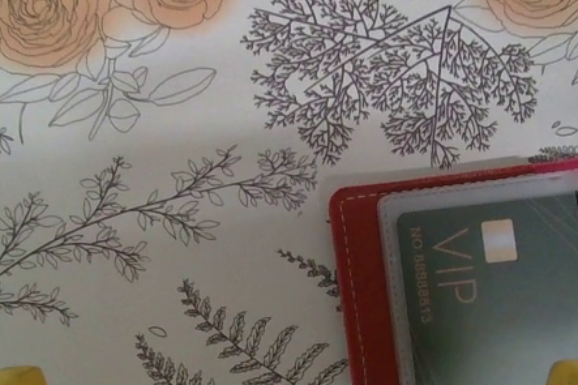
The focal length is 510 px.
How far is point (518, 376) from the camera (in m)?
0.131
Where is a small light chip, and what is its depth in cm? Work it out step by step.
Location: (501, 239)
Edge pixels: (496, 219), (502, 262)
Span in the image = √((502 - 496)² + (262 - 219)²) = 43 px
True span ≈ 1.1 cm
Depth = focal length · true span / span in the image = 510 · 1.1 / 43 = 13.0 cm
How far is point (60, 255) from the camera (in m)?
0.144
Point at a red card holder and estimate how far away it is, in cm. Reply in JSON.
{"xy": [362, 317], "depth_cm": 13.5}
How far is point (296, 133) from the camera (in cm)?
14.6
